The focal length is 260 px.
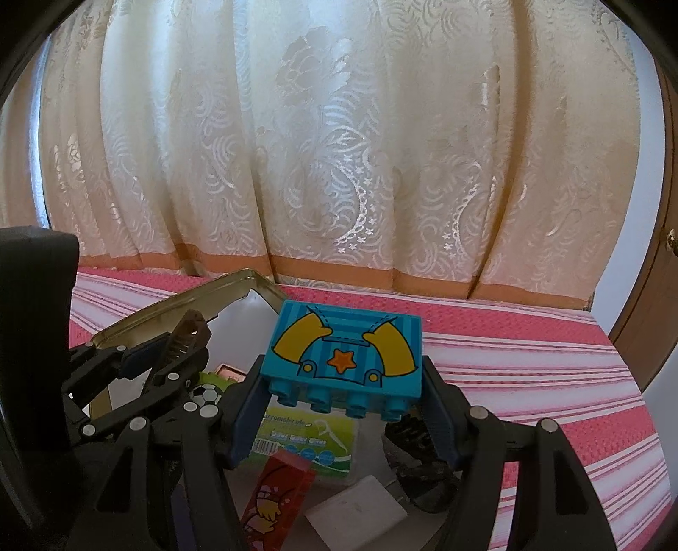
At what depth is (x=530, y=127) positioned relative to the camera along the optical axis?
0.167 meters

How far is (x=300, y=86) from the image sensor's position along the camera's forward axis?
0.197 m

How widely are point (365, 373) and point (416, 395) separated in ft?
0.070

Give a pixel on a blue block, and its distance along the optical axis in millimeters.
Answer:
(345, 352), 102 millimeters

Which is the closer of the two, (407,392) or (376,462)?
(407,392)

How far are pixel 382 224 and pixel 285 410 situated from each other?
0.209 metres

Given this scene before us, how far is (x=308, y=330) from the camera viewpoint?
0.109 metres

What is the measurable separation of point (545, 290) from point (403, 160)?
0.280 metres

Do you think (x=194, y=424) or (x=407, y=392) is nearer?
(x=194, y=424)

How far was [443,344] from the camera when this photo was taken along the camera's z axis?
0.841 feet

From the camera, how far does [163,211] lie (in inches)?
11.94

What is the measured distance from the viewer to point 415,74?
187mm

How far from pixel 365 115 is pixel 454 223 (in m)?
0.151

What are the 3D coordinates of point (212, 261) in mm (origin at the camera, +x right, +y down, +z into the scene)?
(-182, -43, 333)

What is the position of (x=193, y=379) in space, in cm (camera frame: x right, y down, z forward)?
(-9.0, 5.4, 13.4)

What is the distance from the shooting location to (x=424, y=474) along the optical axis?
115 mm

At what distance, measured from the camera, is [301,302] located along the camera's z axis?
11.9cm

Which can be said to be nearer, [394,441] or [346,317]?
[346,317]
